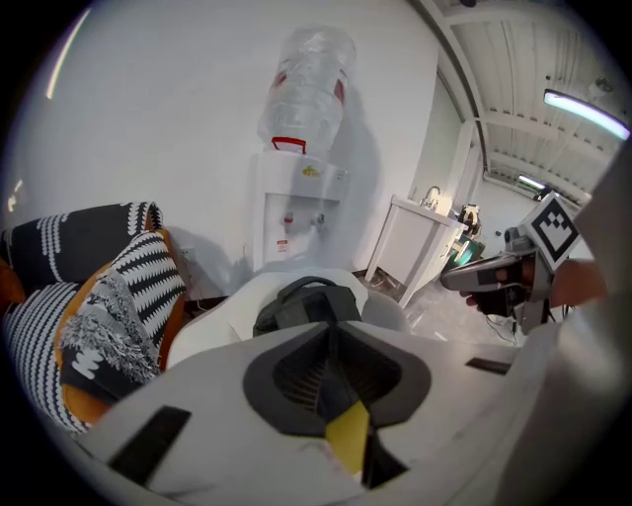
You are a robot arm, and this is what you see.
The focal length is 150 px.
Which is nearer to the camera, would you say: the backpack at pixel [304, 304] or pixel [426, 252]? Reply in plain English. When the backpack at pixel [304, 304] and pixel [426, 252] are compared by distance to the camera, the closer is the backpack at pixel [304, 304].
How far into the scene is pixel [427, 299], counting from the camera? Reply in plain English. By my estimate, pixel [427, 299] is 1.268 m from the camera.
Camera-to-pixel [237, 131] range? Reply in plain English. From the lens, pixel [237, 131] is about 0.434 m away.
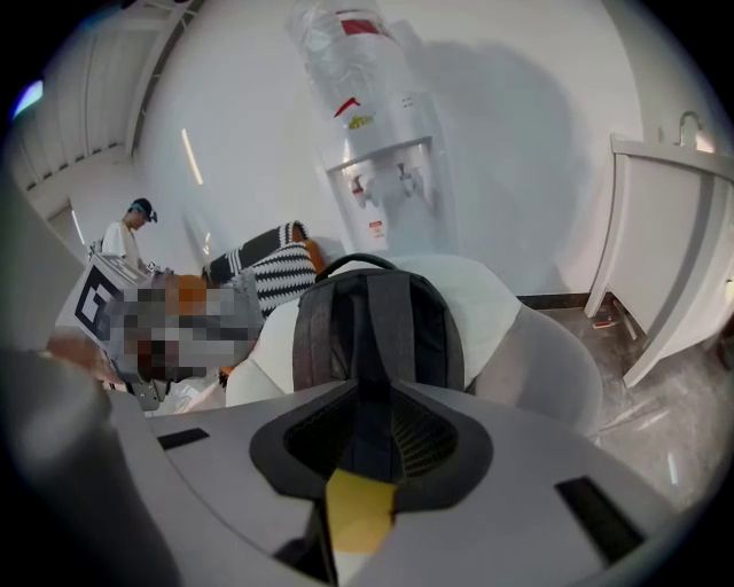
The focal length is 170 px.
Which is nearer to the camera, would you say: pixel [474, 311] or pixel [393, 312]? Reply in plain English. When pixel [474, 311] and pixel [393, 312] are compared by distance to the camera, the closer is pixel [393, 312].
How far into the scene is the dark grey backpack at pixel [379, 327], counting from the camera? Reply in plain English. By my estimate, the dark grey backpack at pixel [379, 327] is 0.229 m from the camera.
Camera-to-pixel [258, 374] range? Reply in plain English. From the lens, pixel [258, 374] is about 0.420 m away.
